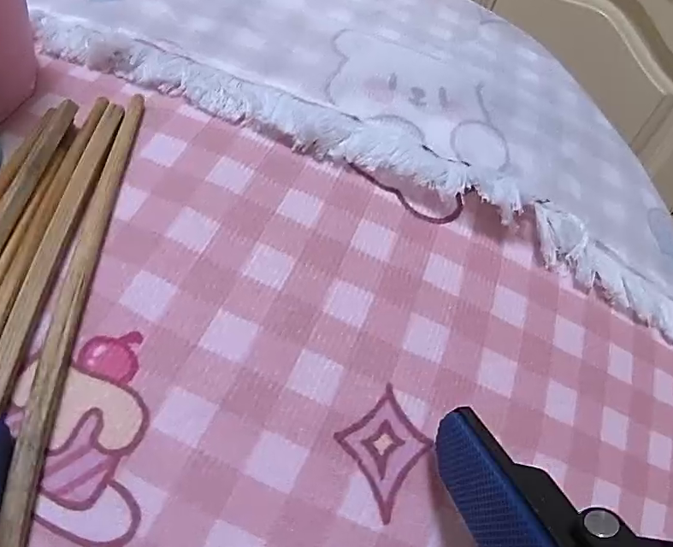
### What's the depth of the point at column 462, row 102 in this frame in cm? Roughly is fine.
21 centimetres.

### need distance the point at column 20, row 530 to the white fringed cloth at column 351, row 55
Use cm. Roughly is fine.
21 centimetres.

### Guess how far the point at column 67, row 365 is from the lens. Use cm. Roughly is fine.
12 centimetres.

### Give an estimate of the distance between the point at column 661, row 102 and the point at column 67, row 365. Use cm. Roughly is fine.
64 centimetres.

### Work out how far the point at column 55, row 284 is from the camera's viewpoint. Use cm. Roughly is fine.
13 centimetres.

### Give me the range from the camera to the point at column 457, row 246. Use cm. Roughly is fine.
17 centimetres.

